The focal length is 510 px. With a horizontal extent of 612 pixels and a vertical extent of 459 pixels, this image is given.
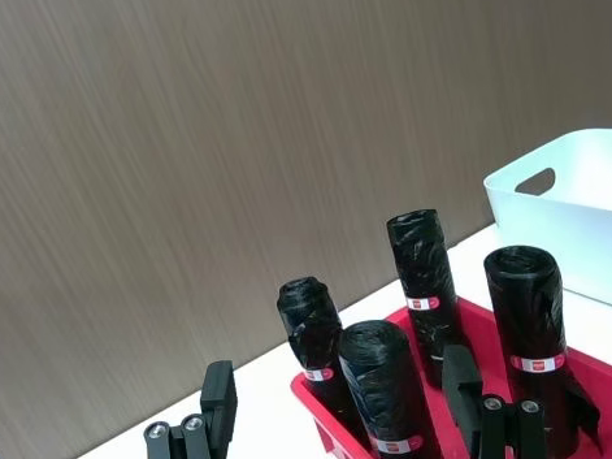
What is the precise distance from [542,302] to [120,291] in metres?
0.40

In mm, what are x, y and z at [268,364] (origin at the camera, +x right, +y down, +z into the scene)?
(-44, 157, 608)

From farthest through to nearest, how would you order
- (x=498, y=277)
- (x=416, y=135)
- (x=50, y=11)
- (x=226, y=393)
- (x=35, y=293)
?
(x=416, y=135)
(x=35, y=293)
(x=50, y=11)
(x=498, y=277)
(x=226, y=393)

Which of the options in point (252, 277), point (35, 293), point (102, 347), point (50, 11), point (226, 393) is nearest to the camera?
point (226, 393)

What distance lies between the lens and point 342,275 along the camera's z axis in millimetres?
651

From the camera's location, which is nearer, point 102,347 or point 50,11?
point 50,11

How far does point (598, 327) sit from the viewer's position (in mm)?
487

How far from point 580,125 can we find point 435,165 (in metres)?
0.29

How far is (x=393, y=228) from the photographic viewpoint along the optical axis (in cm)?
43.9

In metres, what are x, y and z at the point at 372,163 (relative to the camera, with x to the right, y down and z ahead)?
(0.082, -0.082, 0.631)

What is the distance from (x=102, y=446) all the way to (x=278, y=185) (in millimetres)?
339

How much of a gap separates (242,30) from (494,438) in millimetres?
478

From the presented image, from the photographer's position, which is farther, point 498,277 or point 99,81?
point 99,81

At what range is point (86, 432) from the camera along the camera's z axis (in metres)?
0.56

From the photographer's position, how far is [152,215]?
53.3 centimetres

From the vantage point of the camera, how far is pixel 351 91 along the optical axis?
0.60 meters

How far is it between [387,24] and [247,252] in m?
0.32

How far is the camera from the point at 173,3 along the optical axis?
0.49m

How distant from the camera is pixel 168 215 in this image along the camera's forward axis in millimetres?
539

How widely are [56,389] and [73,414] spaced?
1.36 inches

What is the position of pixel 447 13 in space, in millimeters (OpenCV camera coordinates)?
(179, -273, 628)

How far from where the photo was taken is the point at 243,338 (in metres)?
0.61

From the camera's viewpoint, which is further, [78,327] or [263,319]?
[263,319]
